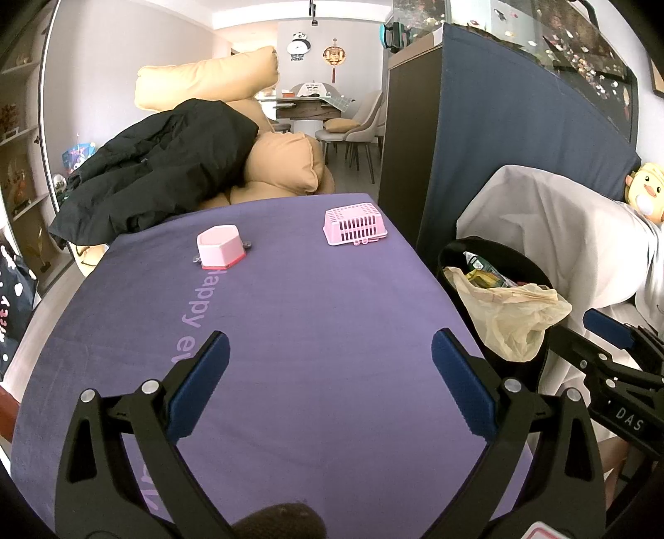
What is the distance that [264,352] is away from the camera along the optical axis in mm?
207

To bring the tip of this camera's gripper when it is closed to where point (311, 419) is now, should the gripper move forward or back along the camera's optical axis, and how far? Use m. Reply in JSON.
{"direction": "forward", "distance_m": 0.026}

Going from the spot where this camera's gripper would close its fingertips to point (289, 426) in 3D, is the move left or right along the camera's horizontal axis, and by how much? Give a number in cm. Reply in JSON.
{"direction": "left", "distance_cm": 2.7}

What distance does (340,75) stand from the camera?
129.67 inches

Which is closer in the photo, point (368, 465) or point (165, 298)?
point (368, 465)

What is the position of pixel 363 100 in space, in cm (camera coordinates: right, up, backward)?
(32.7, 156.9, -205.4)

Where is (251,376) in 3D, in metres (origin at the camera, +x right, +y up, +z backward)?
(-0.062, -0.090, -0.185)

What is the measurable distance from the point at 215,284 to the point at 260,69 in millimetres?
988

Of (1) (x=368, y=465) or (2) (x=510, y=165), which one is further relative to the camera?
(2) (x=510, y=165)

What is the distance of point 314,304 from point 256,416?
0.127 meters

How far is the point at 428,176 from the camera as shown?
0.466 meters

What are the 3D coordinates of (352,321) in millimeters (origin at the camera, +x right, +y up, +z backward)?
(22, -52, -234)

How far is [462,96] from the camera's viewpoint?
35.2 cm

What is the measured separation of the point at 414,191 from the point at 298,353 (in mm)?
489

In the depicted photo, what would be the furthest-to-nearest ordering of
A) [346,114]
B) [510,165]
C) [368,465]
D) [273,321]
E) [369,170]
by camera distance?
[369,170] > [346,114] > [510,165] > [273,321] > [368,465]

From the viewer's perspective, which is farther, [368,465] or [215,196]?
[215,196]

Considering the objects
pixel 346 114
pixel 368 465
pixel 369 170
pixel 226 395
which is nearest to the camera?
pixel 368 465

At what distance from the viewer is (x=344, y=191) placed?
208.4 cm

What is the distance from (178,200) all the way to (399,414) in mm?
510

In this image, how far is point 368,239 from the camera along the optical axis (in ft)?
1.140

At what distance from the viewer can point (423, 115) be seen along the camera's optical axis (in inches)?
17.84

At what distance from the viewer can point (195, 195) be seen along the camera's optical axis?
473 millimetres

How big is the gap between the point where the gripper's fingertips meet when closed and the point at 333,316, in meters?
0.110

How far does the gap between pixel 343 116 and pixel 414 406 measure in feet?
8.774

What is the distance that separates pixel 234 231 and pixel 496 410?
33.1 centimetres

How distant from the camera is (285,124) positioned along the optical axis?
8.933 ft

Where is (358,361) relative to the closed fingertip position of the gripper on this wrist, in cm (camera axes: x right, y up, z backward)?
(2.4, -4.4, -6.6)
